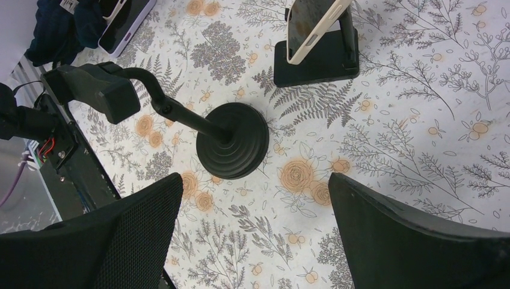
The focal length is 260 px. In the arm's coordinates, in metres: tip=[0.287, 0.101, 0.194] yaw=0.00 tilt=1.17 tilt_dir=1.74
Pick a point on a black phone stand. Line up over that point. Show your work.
Black phone stand: at (330, 64)
Spot straight below the gripper: (317, 198)
Offset right in the image ≈ 0.030 m
Offset up in the image ≈ 0.173 m
Image right, in the arm's axes = (cos(yaw), sin(yaw)) = (cos(0.00), sin(0.00)) = (1.000, 0.000)
Image up, in the arm's axes = (-sin(yaw), cos(yaw)) = (0.000, 1.000)
Move = offset right · image right + offset up · image up = 0.030 · (1.000, 0.000) + 0.173 · (0.000, 1.000) = (0.030, 0.173) m
Goal = tip + move = (0.287, 0.101) + (0.030, 0.173) = (0.317, 0.274) m
Distance to move = √(0.030² + 0.173²) = 0.176 m
Lined up before the move (within 0.02 m)? 0.176 ≥ 0.02, so no
